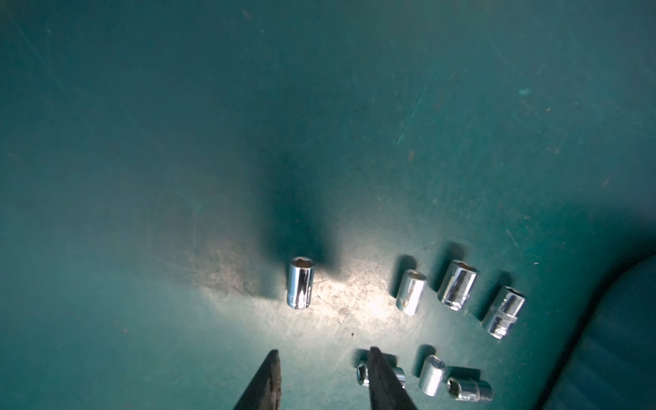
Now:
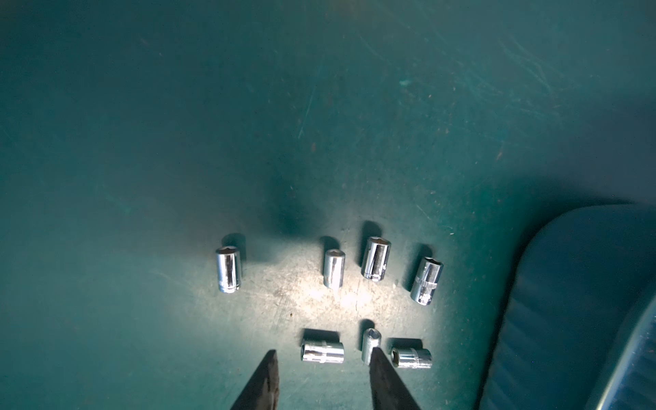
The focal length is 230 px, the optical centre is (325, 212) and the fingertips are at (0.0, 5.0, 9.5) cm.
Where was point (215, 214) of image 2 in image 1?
[292, 220]
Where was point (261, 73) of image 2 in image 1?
[370, 66]
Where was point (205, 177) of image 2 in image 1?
[288, 178]
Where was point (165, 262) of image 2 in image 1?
[230, 267]
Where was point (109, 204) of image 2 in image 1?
[180, 199]
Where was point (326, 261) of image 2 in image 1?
[403, 282]
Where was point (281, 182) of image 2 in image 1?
[369, 191]
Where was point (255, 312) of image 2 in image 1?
[316, 328]
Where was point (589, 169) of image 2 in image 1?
out of view
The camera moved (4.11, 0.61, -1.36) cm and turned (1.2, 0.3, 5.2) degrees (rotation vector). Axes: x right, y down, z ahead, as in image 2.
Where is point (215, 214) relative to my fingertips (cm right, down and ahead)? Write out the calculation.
In image 1: (292, 220)
Lens distortion: small
With the camera's turn undone = (292, 220) rotated by (-1.2, -0.3, -5.2) degrees = (292, 228)
Disparity in x = 292 - 215 = 77 px
Pixels from centre = 292 - 325 = -33 px
Depth = (focal length × move right - pixels from centre × move ahead) / disparity = (230 × 4.11 - (-33) × (-1.36)) / 77 = (945.3 - 44.88) / 77 = 900.42 / 77 = 11.7 cm
Right of the camera = (x - centre x) × depth / focal length = (215 - 325) × 11.7 / 230 = -5.6 cm
Down from the camera = (y - centre y) × depth / focal length = (214 - 212) × 11.7 / 230 = 0.1 cm
Offset = (right, down, depth) - fingertips = (-5.6, 0.1, 11.7) - (0.0, 5.0, 9.5) = (-5.6, -4.9, 2.2) cm
Between the fingers? no
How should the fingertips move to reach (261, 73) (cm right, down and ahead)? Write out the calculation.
In image 1: (370, 66)
Lens distortion: small
With the camera's turn undone = (370, 66) rotated by (-1.2, -0.3, -5.2) degrees = (355, 69)
Disparity in x = 355 - 261 = 94 px
Pixels from centre = 355 - 325 = 30 px
Depth = (focal length × move right - pixels from centre × move ahead) / disparity = (230 × 4.11 - 30 × (-1.36)) / 94 = (945.3 - (-40.8)) / 94 = 986.1 / 94 = 10.5 cm
Right of the camera ≈ -2.9 cm
Down from the camera ≈ -5.9 cm
Offset = (right, down, depth) - fingertips = (-2.9, -5.9, 10.5) - (0.0, 5.0, 9.5) = (-2.9, -10.9, 1.0) cm
Between the fingers? no
